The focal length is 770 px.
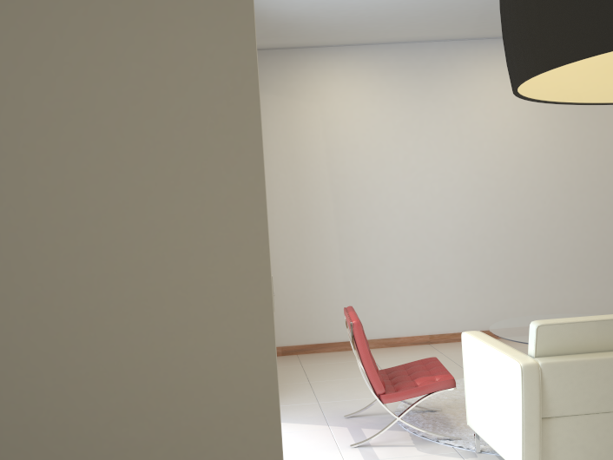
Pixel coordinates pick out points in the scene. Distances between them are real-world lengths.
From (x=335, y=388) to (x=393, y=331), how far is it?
5.76 ft

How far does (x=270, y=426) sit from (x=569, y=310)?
22.4 feet

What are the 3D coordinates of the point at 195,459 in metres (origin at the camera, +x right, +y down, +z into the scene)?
(-0.31, 0.63, 2.15)

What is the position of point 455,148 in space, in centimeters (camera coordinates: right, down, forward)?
(157, -86, 814)

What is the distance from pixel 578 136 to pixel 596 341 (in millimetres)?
4831

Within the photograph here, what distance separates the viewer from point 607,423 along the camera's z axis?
3.94m

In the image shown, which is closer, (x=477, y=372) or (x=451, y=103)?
(x=477, y=372)

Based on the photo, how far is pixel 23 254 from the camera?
2079 mm

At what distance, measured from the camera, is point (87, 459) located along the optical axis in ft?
6.94

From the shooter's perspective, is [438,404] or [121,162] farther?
[438,404]

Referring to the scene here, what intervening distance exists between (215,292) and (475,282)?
21.1ft

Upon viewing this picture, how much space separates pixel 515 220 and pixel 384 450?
13.3 feet

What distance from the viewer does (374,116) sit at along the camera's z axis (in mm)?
8045

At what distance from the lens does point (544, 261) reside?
8285 mm

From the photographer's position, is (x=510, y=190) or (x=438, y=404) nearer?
(x=438, y=404)

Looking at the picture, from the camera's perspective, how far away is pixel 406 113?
26.5 feet

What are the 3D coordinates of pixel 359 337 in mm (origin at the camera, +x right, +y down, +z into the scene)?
(336, 686, 4969)

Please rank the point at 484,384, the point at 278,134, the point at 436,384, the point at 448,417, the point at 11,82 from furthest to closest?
1. the point at 278,134
2. the point at 448,417
3. the point at 436,384
4. the point at 484,384
5. the point at 11,82

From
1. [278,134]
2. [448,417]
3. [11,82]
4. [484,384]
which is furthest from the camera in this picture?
[278,134]

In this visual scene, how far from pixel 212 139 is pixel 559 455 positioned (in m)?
2.77

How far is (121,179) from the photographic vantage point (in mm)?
2099

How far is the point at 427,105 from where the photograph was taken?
8.10 m

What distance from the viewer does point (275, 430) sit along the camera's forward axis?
2.17 m
